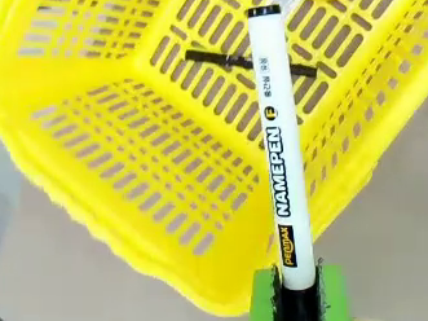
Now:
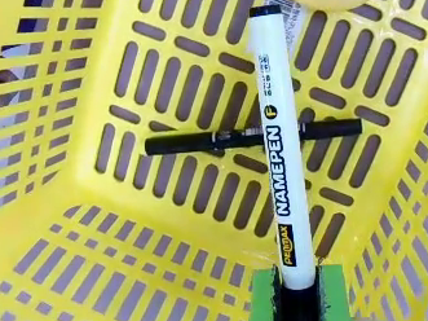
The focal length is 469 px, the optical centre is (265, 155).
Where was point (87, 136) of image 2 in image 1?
[150, 40]
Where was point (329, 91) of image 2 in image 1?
[303, 48]
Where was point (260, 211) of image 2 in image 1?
[243, 114]
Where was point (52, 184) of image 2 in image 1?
[121, 61]
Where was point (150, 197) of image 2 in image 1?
[178, 88]
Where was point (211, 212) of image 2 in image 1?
[213, 107]
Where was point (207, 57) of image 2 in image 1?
[237, 10]
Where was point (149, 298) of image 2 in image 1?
[159, 134]
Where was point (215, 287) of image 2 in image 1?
[200, 146]
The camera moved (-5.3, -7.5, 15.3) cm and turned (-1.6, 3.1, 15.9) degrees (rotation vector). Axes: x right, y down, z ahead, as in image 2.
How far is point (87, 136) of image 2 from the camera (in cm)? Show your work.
In image 1: (150, 40)
Lens distortion: too large to triangulate
Estimated depth: about 28.0 cm
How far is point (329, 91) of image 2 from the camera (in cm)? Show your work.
In image 1: (303, 48)
Lens distortion: small
With the camera's turn undone = (303, 48) rotated by (1.6, -3.1, -15.9) degrees = (245, 32)
Parallax in x = 245 - 329 = -84 px
Pixels from centre = 245 - 265 = -20 px
Depth = (focal length * move right - pixels from centre * move ahead) / parallax = (469 * (-5.3) - (-20) * 15.3) / (-84) = (-2485.7 - (-306)) / (-84) = -2179.7 / (-84) = 25.9 cm
